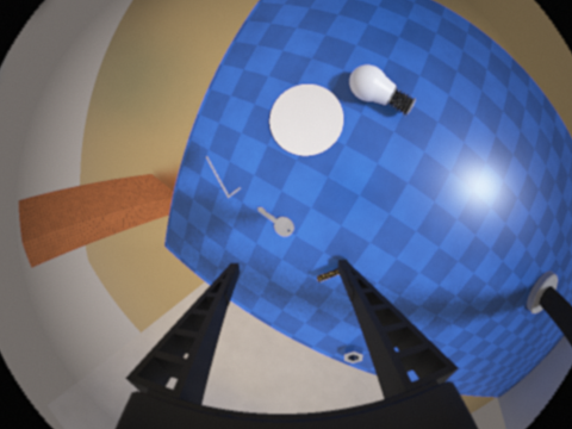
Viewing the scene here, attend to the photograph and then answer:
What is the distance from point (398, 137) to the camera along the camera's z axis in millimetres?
196

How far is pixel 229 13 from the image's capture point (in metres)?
1.000

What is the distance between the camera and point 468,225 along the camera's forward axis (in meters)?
0.186

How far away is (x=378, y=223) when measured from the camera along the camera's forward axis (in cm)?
22.8

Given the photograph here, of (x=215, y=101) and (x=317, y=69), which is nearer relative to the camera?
(x=317, y=69)

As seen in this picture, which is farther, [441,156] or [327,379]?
[327,379]

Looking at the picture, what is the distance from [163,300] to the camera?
2.110 m

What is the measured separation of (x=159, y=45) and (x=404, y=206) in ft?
8.319

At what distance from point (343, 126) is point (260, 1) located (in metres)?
0.265

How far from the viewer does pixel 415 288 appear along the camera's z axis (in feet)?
0.754

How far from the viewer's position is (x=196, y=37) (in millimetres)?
1137

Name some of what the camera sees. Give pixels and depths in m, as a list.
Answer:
- hex key (221, 181): 0.283 m
- nut (353, 350): 0.271 m
- bulb (379, 88): 0.159 m
- coaster (306, 119): 0.221 m

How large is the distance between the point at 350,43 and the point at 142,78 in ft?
7.942

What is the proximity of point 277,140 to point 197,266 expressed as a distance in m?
0.272

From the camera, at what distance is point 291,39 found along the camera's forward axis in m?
0.200

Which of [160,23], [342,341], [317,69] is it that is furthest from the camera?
[160,23]

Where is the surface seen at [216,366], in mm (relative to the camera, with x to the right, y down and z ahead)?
(-212, 460, 460)

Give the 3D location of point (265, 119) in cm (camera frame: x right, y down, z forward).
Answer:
(-2.8, -12.4, 24.1)
